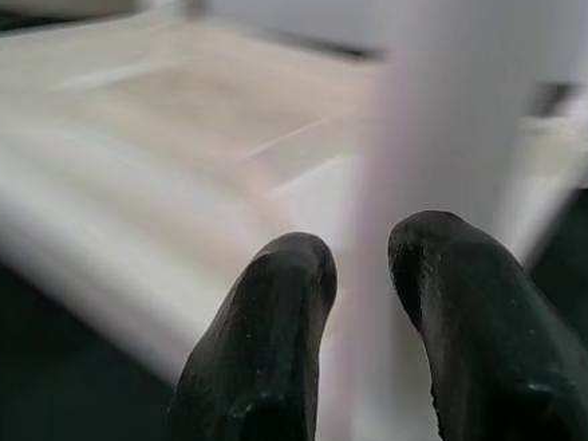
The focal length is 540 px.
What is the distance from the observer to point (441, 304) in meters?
0.074

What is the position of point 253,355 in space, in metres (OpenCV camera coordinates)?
(-0.005, 0.015, 0.063)

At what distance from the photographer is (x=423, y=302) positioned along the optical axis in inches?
3.25

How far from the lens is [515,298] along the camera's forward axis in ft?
0.215

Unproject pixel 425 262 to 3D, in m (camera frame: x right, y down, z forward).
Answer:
(0.020, 0.006, 0.082)

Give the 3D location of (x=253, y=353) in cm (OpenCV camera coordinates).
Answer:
(-0.5, 1.5, 6.4)

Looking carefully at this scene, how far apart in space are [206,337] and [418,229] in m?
0.038

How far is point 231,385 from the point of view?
61 mm

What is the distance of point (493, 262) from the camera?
7.3 centimetres

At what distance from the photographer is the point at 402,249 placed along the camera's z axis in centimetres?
9.3

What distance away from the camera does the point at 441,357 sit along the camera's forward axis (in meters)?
0.073

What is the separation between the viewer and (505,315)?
0.063 metres

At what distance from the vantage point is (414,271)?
8.7cm
